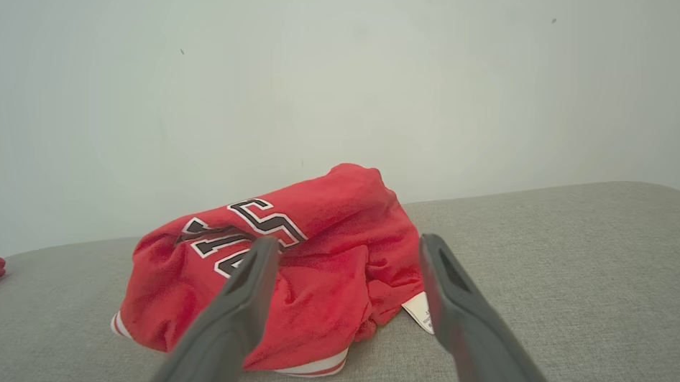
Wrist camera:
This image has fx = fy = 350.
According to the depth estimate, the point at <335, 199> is 274 mm from the camera.
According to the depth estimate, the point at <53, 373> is 273 mm from the camera.
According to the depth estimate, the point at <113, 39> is 638 mm from the camera.
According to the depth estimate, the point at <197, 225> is 236 mm from the camera.
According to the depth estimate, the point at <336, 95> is 618 mm from the camera.
